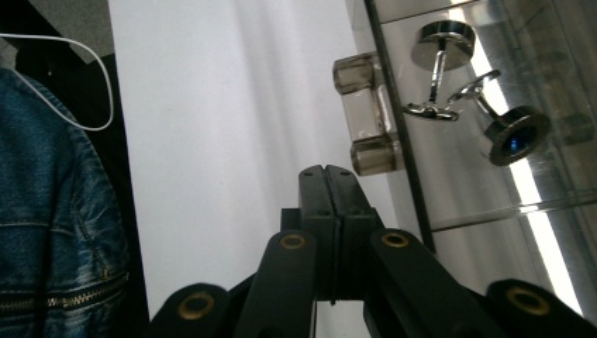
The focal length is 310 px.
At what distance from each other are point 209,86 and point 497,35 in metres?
0.151

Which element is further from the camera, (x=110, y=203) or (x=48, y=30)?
(x=48, y=30)

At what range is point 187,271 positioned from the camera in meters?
0.166

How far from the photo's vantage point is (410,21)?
0.582 ft

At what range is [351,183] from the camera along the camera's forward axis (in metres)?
0.098

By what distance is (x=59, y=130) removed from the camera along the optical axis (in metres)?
0.254

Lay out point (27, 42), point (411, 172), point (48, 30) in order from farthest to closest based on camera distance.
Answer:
point (48, 30) > point (27, 42) > point (411, 172)

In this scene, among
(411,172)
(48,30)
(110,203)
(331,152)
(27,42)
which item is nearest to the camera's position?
(411,172)

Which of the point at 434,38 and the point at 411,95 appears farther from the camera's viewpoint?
the point at 411,95

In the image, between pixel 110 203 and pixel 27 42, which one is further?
pixel 27 42

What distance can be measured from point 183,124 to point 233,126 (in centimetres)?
3.0

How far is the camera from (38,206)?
0.212 m

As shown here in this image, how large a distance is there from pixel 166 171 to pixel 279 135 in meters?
0.068

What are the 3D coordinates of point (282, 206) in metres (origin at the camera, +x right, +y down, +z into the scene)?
(-0.008, 0.020, 0.167)

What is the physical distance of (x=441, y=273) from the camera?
0.060m

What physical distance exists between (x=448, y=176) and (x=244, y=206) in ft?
0.365

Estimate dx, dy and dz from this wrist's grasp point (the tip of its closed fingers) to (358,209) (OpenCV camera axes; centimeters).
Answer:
(0.7, 0.4, -3.0)

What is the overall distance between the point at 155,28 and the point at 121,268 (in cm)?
17.9

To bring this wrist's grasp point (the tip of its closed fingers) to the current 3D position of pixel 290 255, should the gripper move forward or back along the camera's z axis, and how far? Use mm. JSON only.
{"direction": "back", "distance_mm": 46}

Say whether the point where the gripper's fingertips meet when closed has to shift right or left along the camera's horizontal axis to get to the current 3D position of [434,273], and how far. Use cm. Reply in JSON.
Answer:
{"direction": "right", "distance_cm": 1.8}

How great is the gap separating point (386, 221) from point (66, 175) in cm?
24.5

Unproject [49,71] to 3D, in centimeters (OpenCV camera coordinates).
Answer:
(-26.9, -10.6, 32.9)

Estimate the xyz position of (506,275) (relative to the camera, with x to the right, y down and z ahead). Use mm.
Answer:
(106, 54, 154)

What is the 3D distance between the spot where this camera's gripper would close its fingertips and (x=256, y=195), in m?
0.065

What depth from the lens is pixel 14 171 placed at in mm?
208

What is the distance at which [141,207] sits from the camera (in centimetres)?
17.3

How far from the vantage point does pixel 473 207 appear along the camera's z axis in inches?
6.30
